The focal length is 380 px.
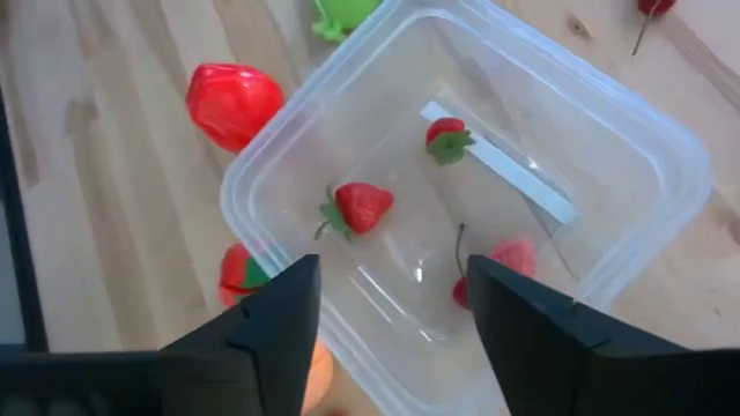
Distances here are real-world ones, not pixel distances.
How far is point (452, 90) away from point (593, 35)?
0.301ft

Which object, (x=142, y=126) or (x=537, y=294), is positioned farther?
(x=142, y=126)

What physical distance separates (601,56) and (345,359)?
9.11 inches

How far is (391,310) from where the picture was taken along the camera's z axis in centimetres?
23.2

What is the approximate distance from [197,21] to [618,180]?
0.340 m

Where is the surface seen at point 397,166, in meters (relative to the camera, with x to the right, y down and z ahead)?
(0.019, -0.026, 0.248)

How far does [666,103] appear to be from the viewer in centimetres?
21.6

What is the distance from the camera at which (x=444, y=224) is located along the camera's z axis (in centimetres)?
23.3

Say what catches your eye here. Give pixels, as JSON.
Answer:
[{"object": "clear tupperware", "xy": [486, 208]}]

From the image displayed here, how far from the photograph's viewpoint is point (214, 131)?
0.241 metres

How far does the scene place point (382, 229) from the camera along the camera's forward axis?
24.3 centimetres

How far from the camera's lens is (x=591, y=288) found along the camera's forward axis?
0.481ft

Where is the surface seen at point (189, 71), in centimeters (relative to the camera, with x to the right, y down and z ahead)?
(-14.9, -11.3, 31.1)

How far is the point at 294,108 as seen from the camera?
0.199 meters

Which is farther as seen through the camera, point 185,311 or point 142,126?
point 142,126

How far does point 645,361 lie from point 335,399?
0.699 feet

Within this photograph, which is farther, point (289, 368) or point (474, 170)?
point (474, 170)

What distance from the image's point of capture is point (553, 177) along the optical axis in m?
0.224
